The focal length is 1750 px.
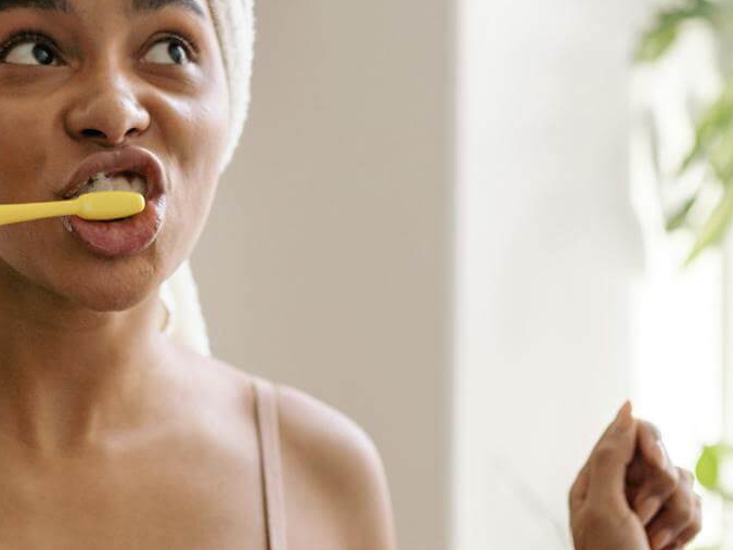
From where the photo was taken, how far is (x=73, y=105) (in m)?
0.93

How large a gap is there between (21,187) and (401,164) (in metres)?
0.75

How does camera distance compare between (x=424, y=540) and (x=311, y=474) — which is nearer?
(x=311, y=474)

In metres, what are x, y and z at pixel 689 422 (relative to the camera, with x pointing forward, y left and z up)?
(2.04, -0.37, -0.17)

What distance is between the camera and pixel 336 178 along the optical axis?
169 centimetres

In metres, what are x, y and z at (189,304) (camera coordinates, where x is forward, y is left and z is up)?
(1.18, 0.12, -0.02)

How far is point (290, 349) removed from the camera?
1.72 meters

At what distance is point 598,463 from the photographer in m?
1.02

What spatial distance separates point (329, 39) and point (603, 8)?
0.33 meters

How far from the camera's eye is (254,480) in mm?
1074

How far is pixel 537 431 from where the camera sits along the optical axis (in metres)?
1.74

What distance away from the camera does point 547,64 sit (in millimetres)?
1751

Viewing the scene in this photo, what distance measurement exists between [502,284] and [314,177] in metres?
0.21

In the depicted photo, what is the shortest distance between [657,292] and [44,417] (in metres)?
1.07

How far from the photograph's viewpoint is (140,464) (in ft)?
3.40

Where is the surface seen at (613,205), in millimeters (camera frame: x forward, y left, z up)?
(1867, -263, 74)

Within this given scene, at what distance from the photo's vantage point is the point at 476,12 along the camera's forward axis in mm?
1616

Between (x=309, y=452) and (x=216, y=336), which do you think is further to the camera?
(x=216, y=336)

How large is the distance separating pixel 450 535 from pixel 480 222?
291 millimetres

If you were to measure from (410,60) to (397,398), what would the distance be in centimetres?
32
